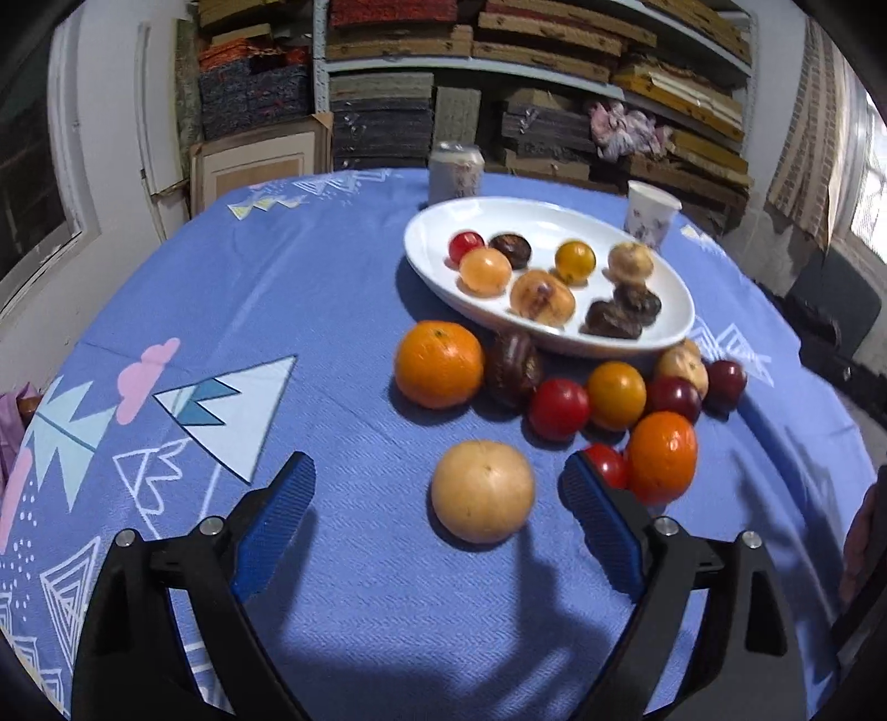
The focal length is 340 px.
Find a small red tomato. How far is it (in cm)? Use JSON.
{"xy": [559, 406], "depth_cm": 15.8}
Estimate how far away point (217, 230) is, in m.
0.36
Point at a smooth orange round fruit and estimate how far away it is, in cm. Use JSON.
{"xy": [438, 361], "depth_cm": 16.2}
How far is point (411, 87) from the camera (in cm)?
95.4
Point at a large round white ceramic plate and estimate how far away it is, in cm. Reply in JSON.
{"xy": [546, 223], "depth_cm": 34.7}
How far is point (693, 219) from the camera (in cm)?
110.0
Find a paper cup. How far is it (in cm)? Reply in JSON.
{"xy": [651, 213], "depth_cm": 31.4}
